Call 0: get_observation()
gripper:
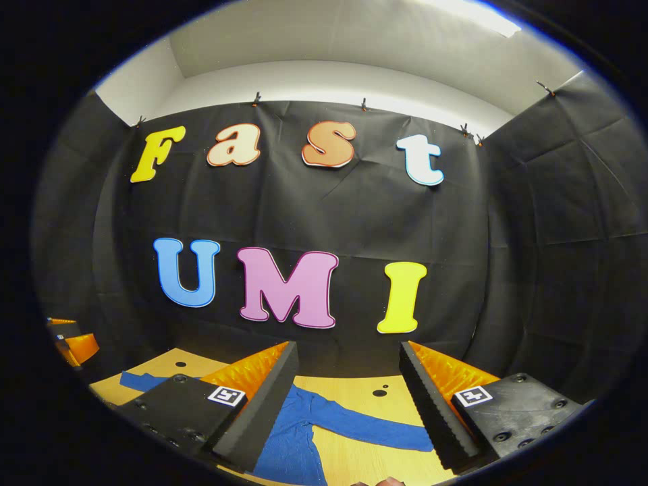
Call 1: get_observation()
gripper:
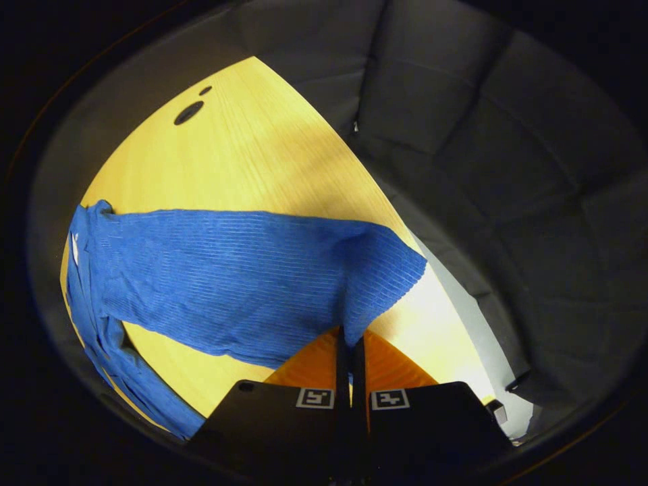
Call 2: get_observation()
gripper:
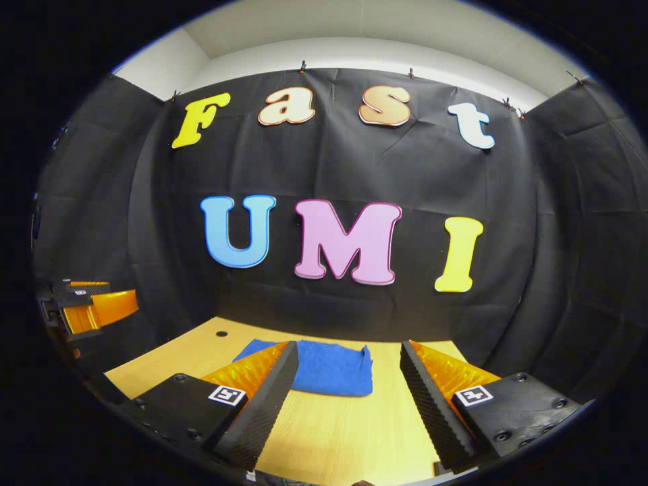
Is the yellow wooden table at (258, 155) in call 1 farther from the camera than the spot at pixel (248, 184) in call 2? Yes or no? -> no
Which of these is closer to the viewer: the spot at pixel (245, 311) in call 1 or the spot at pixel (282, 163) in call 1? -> spot at pixel (245, 311) in call 1
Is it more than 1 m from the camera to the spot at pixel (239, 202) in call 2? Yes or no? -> no
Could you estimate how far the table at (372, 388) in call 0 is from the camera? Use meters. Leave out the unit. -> 0.668
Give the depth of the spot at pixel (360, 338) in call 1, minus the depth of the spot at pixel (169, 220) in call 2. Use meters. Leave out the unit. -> -0.710
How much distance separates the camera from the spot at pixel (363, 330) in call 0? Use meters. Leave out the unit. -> 0.738
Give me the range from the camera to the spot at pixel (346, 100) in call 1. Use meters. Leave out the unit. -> 0.530
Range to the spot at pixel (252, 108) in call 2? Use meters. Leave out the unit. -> 0.734
